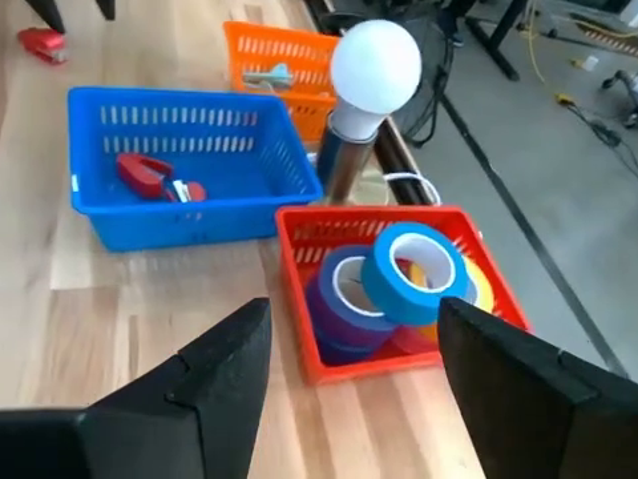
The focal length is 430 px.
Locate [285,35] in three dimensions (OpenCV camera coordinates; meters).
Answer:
(-0.034, -0.202, 0.425)

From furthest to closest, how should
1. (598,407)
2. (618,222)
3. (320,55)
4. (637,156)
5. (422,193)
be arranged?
(637,156)
(618,222)
(320,55)
(422,193)
(598,407)

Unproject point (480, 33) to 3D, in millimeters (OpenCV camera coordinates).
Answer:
(1179, -1502, 3121)

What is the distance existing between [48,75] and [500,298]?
0.41 meters

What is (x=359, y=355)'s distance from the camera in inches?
10.76

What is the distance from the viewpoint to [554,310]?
63.87 inches

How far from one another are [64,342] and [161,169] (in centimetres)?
14.0

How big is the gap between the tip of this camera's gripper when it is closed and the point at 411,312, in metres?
0.14

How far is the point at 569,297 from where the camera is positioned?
1.70 metres

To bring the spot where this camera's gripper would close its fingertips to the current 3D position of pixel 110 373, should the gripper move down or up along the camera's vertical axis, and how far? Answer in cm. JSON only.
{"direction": "down", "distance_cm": 5.7}

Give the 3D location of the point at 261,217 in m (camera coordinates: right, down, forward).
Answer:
(-0.039, -0.015, 0.293)

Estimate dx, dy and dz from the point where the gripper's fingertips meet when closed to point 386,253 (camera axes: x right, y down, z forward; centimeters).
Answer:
(2.8, -1.1, 14.4)

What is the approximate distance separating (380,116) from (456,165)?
6.159 feet

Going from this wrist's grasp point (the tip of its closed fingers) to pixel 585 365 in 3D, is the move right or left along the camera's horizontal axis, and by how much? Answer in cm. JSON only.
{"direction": "right", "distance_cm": 3.3}

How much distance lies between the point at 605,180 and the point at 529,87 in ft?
2.90

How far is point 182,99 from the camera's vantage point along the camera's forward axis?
320 mm

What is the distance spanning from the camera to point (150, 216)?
0.26 meters

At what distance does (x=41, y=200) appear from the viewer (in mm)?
296

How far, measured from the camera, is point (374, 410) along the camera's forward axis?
27.3 cm

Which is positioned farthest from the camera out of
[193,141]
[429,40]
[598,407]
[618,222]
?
[429,40]

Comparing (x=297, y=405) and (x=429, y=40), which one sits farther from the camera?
(x=429, y=40)

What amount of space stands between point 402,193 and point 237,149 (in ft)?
0.50

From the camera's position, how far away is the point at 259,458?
0.24m

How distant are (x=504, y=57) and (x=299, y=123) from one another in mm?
3142

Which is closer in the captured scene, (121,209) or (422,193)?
(121,209)

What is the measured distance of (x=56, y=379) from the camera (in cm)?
23.1

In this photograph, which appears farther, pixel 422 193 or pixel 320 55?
pixel 320 55
